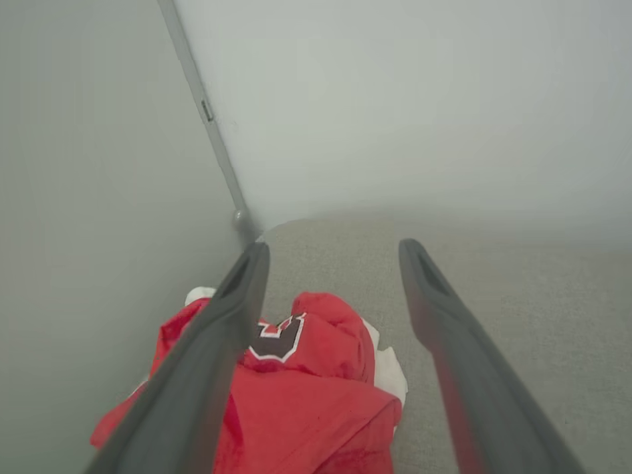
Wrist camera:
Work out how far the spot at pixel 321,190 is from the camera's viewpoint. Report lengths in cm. 63.8 cm
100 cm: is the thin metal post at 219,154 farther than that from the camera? no
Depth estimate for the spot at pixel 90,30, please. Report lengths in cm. 39.3 cm
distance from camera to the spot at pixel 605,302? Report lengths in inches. 11.6 in
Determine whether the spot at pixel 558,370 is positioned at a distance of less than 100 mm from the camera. no
